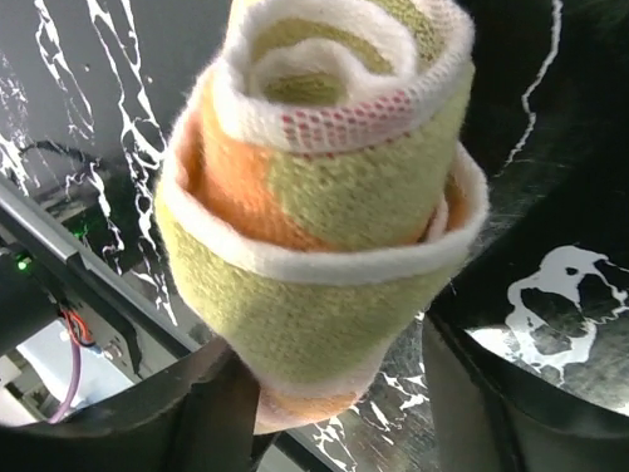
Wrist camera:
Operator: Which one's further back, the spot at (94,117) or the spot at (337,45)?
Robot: the spot at (94,117)
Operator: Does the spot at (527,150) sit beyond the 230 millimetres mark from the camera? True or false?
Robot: false
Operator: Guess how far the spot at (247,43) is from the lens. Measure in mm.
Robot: 82 millimetres
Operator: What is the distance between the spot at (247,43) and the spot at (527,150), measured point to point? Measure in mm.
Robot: 59 millimetres
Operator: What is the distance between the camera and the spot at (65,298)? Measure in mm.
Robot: 376 millimetres
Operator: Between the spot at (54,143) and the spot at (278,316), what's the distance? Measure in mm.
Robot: 219 millimetres
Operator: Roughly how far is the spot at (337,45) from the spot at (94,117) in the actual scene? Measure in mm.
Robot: 162 millimetres
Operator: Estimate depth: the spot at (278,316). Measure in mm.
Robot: 89 millimetres
